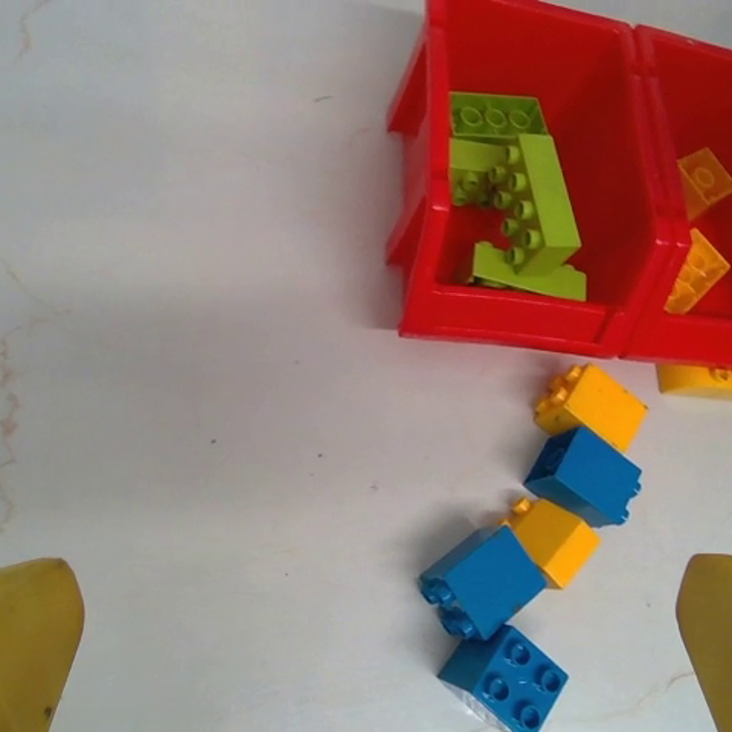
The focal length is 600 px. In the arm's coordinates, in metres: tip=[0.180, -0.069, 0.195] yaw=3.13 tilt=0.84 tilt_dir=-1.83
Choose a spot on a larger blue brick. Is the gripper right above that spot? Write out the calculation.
Larger blue brick: at (505, 677)
Spot straight below the gripper: (266, 589)
Gap right in the image: about 0.092 m
Gap up in the image: about -0.034 m
Image right, in the arm's axes = (cos(yaw), sin(yaw)) = (cos(3.13), sin(3.13)) = (-1.000, 0.012)
Image up, in the arm's axes = (-sin(yaw), cos(yaw)) = (-0.012, -1.000)
Move = gap right * image right + gap up * image up = 0.092 * (-1.000, 0.012) + (-0.034) * (-0.012, -1.000) = (-0.092, 0.035) m
Target = tip + move = (0.180, -0.069) + (-0.092, 0.035) = (0.088, -0.034) m
Distance to move = sqrt((-0.092)^2 + 0.035^2) = 0.098 m
Lined up (within 0.02 m)? 0.098 >= 0.02, so no
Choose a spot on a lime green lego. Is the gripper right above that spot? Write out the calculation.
Lime green lego: at (484, 118)
Spot straight below the gripper: (266, 589)
Gap right in the image: about 0.112 m
Gap up in the image: about 0.260 m
Image right, in the arm's axes = (cos(yaw), sin(yaw)) = (cos(3.13), sin(3.13)) = (-1.000, 0.012)
Image up, in the arm's axes = (-sin(yaw), cos(yaw)) = (-0.012, -1.000)
Move = gap right * image right + gap up * image up = 0.112 * (-1.000, 0.012) + 0.260 * (-0.012, -1.000) = (-0.115, -0.259) m
Target = tip + move = (0.180, -0.069) + (-0.115, -0.259) = (0.065, -0.328) m
Distance to move = sqrt((-0.115)^2 + (-0.259)^2) = 0.283 m
Lined up (within 0.02 m)? 0.283 >= 0.02, so no
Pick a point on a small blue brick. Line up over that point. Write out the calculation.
Small blue brick: at (487, 578)
Spot straight below the gripper: (266, 589)
Gap right in the image: about 0.090 m
Gap up in the image: about 0.003 m
Image right, in the arm's axes = (cos(yaw), sin(yaw)) = (cos(3.13), sin(3.13)) = (-1.000, 0.012)
Image up, in the arm's axes = (-sin(yaw), cos(yaw)) = (-0.012, -1.000)
Move = gap right * image right + gap up * image up = 0.090 * (-1.000, 0.012) + 0.003 * (-0.012, -1.000) = (-0.090, -0.002) m
Target = tip + move = (0.180, -0.069) + (-0.090, -0.002) = (0.090, -0.071) m
Distance to move = sqrt((-0.090)^2 + (-0.002)^2) = 0.090 m
Lined up before moving (within 0.02 m)? 0.090 >= 0.02, so no
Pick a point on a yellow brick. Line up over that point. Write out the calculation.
Yellow brick: at (555, 537)
Spot straight below the gripper: (266, 589)
Gap right in the image: about 0.127 m
Gap up in the image: about 0.020 m
Image right, in the arm's axes = (cos(yaw), sin(yaw)) = (cos(3.13), sin(3.13)) = (-1.000, 0.012)
Image up, in the arm's axes = (-sin(yaw), cos(yaw)) = (-0.012, -1.000)
Move = gap right * image right + gap up * image up = 0.127 * (-1.000, 0.012) + 0.020 * (-0.012, -1.000) = (-0.127, -0.018) m
Target = tip + move = (0.180, -0.069) + (-0.127, -0.018) = (0.053, -0.087) m
Distance to move = sqrt((-0.127)^2 + (-0.018)^2) = 0.128 m
Lined up before moving (within 0.02 m)? 0.128 >= 0.02, so no
